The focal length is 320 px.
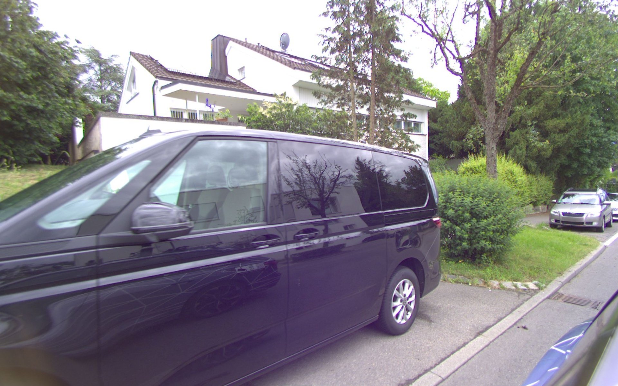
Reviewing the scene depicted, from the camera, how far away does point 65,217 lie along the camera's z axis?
1514mm

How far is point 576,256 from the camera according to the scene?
650cm

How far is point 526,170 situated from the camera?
17381 millimetres

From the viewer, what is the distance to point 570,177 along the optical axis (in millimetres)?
24755

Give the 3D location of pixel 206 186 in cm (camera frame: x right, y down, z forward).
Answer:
(-104, -3, 336)

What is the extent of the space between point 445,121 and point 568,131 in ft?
22.8

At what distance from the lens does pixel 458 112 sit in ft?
76.5

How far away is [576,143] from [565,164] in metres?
4.81

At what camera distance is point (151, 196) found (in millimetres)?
1701

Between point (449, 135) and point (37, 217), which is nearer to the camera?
point (37, 217)

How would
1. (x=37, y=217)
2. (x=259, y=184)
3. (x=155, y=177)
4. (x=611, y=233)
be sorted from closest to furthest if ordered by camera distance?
(x=37, y=217), (x=155, y=177), (x=259, y=184), (x=611, y=233)

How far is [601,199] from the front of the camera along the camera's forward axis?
13.9 meters

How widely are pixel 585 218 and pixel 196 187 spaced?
1424cm

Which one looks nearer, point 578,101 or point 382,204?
point 382,204

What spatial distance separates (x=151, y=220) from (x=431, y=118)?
871 inches

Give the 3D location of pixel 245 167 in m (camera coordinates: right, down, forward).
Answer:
(-0.39, -0.14, 2.10)

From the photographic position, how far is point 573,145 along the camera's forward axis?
18.2 m

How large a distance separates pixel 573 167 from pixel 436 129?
928 centimetres

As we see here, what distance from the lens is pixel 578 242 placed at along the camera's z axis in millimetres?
8027

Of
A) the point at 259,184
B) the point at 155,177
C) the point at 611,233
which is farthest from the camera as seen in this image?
the point at 611,233

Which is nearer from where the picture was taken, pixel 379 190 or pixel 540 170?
pixel 379 190

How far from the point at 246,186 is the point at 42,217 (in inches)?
41.6

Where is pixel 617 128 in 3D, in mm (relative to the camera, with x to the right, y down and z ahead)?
(19327, -3617, 19781)
